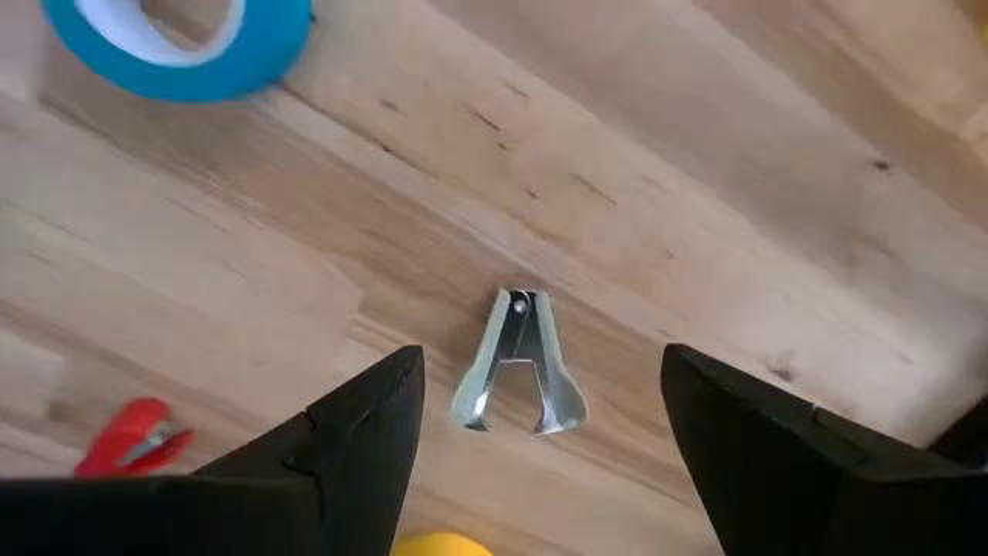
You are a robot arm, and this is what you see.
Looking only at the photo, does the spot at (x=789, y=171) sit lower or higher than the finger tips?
higher

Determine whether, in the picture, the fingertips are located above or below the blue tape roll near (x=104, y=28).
below

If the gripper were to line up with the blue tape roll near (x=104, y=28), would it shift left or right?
left

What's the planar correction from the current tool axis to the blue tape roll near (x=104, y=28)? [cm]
left 12.8 centimetres, then up 7.3 centimetres

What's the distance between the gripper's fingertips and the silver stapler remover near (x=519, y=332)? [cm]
8.3 centimetres

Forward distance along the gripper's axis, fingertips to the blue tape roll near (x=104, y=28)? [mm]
65 millimetres

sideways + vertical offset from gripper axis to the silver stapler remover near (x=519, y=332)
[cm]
left 0.5 centimetres, then down 3.1 centimetres

